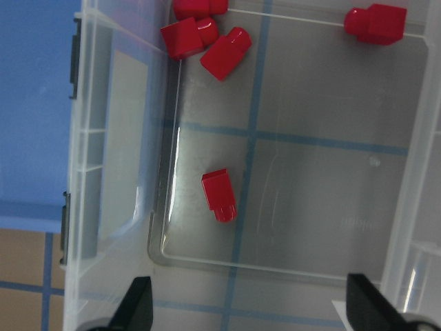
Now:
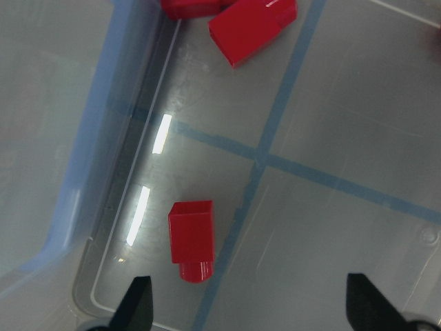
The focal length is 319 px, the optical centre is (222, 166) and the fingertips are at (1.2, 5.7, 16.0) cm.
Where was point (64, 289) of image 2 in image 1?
[143, 248]
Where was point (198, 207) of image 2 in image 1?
[218, 172]
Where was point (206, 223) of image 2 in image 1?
[226, 181]
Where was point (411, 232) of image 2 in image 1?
[363, 161]
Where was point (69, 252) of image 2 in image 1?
[143, 220]
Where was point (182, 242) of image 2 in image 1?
[213, 195]
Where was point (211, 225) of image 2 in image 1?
[228, 181]
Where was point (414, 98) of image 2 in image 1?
[341, 74]
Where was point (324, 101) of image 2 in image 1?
[283, 89]
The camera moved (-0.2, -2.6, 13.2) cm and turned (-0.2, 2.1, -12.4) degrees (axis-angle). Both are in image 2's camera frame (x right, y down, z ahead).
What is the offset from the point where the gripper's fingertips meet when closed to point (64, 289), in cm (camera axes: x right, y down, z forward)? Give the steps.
In image 1: (143, 248)
Lens distortion: small
With the camera's turn undone = (143, 248) rotated by (0.2, -2.1, 12.4) degrees = (115, 227)
Parallax in y = 227 - 289 = -62 px
Pixels from centre = 227 - 166 = 61 px
Depth = (focal length * move down - pixels from centre * move ahead) / parallax = (319 * (-2.6) - 61 * 13.2) / (-62) = (-829.4 - 805.2) / (-62) = -1634.6 / (-62) = 26.4 cm
Right of the camera = (x - centre x) * depth / focal length = (64 - 222) * 26.4 / 319 = -13.1 cm
Down from the camera = (y - centre y) * depth / focal length = (289 - 166) * 26.4 / 319 = 10.2 cm
From the fingertips = (right, down, depth) - fingertips = (-13.1, 10.2, 26.4) - (1.2, 5.7, 16.0) = (-14.3, 4.5, 10.4) cm
Between the fingers? no
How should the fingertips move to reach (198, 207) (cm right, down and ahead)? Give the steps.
In image 1: (218, 172)
Lens distortion: small
With the camera's turn undone = (218, 172) rotated by (0.2, -2.1, 12.4) degrees = (205, 169)
Parallax in y = 169 - 207 = -38 px
Pixels from centre = 169 - 166 = 3 px
Depth = (focal length * move down - pixels from centre * move ahead) / parallax = (319 * (-2.6) - 3 * 13.2) / (-38) = (-829.4 - 39.6) / (-38) = -869 / (-38) = 22.9 cm
Right of the camera = (x - centre x) * depth / focal length = (198 - 222) * 22.9 / 319 = -1.7 cm
Down from the camera = (y - centre y) * depth / focal length = (207 - 166) * 22.9 / 319 = 2.9 cm
From the fingertips = (right, down, depth) - fingertips = (-1.7, 2.9, 22.9) - (1.2, 5.7, 16.0) = (-2.9, -2.8, 6.9) cm
Between the fingers? no
